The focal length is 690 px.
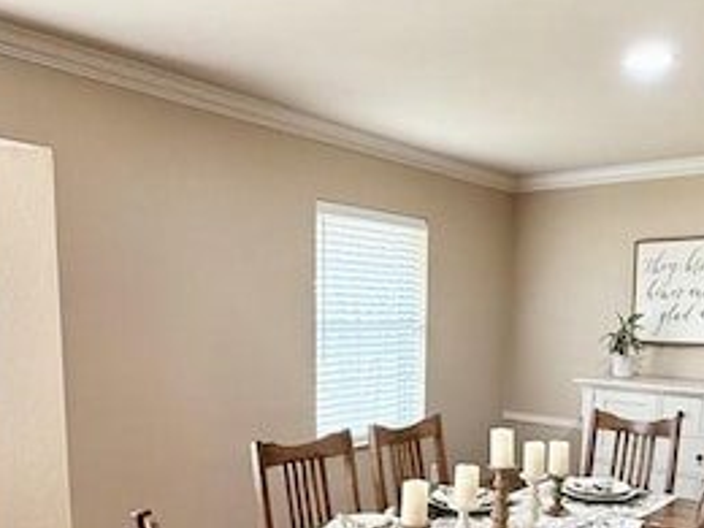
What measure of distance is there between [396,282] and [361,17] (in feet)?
6.34

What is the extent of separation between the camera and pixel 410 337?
13.6ft

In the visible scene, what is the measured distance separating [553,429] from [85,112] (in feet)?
10.6

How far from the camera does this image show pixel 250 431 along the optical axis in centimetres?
325

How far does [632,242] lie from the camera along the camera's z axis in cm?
416

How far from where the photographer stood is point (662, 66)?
258cm

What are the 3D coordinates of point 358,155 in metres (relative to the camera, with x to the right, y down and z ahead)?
(0.07, -0.52, 3.83)

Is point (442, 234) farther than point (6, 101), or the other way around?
point (442, 234)

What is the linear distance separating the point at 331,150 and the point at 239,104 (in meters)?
0.59

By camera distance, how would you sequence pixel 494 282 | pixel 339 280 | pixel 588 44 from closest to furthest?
pixel 588 44 → pixel 339 280 → pixel 494 282

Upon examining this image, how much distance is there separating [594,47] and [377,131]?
1440 millimetres

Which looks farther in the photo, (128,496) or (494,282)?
(494,282)

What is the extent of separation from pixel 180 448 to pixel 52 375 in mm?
594

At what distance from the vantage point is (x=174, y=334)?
302 cm

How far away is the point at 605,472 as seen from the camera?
9.94ft

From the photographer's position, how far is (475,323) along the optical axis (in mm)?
4495

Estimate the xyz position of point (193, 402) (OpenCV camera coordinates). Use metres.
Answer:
(-0.66, 0.62, 3.06)

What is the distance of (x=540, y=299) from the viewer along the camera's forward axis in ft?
15.1

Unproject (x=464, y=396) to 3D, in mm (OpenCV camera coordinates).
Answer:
(756, 887, 4405)

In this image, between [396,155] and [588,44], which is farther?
[396,155]

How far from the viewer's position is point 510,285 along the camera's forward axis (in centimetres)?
475

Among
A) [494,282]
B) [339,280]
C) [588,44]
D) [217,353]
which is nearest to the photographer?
[588,44]

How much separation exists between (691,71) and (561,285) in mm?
2066
